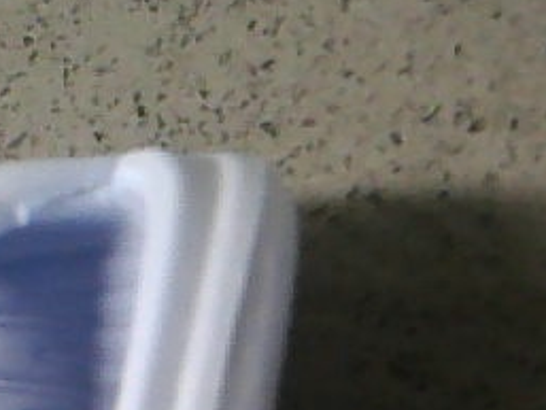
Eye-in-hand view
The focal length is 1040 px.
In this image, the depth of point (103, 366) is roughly 13.5 cm.
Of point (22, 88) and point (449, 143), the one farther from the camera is point (22, 88).
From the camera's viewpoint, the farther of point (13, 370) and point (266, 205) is point (13, 370).
